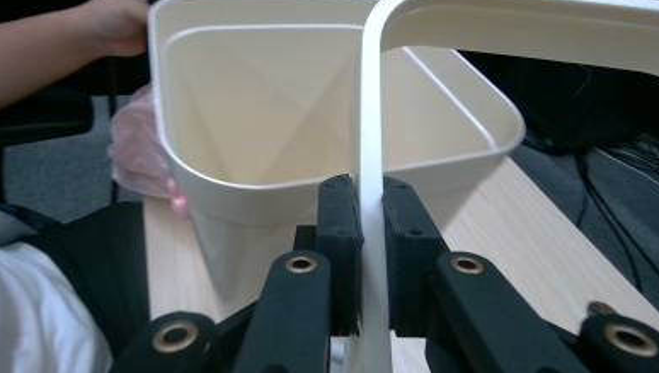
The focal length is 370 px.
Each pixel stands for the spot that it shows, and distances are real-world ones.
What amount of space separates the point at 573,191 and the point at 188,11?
1.843 m

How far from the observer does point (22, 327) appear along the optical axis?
35.0cm

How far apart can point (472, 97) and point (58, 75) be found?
0.467 meters

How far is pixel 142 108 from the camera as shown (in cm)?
38.3

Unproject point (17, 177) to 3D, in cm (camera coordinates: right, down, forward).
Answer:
(-100.8, -2.8, 118.7)

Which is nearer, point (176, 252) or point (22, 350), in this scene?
point (22, 350)

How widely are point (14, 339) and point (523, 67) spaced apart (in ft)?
6.365

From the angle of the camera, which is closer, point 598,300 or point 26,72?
point 26,72

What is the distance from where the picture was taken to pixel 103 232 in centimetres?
50.8

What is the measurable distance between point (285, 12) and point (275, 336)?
24.5 centimetres

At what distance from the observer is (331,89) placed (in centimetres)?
30.0

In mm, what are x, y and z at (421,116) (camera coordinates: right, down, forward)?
(63, -48, 253)

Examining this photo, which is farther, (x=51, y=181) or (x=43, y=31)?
(x=51, y=181)

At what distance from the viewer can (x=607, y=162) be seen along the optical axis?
6.015ft

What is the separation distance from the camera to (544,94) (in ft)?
5.578

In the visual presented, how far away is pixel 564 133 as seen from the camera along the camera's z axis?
1707mm

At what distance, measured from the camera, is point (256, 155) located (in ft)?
1.031

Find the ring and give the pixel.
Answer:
[521, 11]
